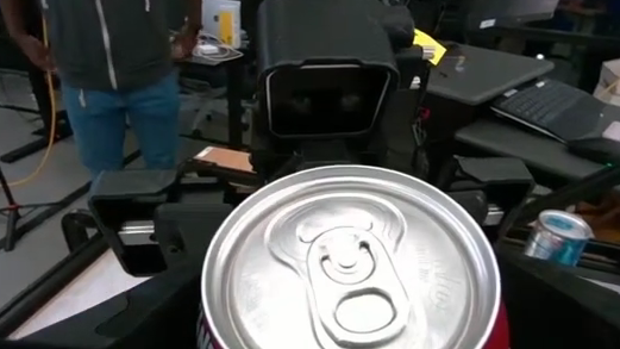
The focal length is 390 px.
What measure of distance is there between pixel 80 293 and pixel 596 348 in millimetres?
512

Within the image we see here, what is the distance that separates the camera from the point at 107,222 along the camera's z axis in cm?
13.9

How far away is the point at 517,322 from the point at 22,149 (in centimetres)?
300.5

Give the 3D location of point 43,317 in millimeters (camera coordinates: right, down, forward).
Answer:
(-292, 156, 416)

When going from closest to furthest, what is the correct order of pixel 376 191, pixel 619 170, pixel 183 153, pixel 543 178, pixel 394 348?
pixel 394 348
pixel 376 191
pixel 619 170
pixel 543 178
pixel 183 153

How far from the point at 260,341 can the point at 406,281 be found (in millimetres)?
30

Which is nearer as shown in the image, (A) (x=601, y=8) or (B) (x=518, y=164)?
(B) (x=518, y=164)

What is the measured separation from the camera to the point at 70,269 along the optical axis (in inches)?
18.50

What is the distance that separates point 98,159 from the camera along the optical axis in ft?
4.243

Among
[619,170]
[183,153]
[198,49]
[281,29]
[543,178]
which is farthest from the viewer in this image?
[183,153]

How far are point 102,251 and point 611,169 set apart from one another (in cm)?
66.8

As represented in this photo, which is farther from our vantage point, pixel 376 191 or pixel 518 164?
pixel 518 164

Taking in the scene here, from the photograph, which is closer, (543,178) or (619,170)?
(619,170)

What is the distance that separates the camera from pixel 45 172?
228.1 cm

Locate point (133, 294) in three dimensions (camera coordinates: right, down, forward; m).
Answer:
(-0.034, 0.023, 0.073)

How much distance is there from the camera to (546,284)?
0.077 meters

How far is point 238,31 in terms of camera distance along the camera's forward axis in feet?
6.795

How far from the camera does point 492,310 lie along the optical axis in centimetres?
6.9

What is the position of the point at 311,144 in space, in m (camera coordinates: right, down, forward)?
(0.001, -0.013, 0.167)

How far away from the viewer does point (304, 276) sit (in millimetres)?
76

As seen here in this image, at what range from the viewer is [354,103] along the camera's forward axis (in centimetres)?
15.1

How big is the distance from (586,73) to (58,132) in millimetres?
3862

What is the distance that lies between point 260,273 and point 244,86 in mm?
2274
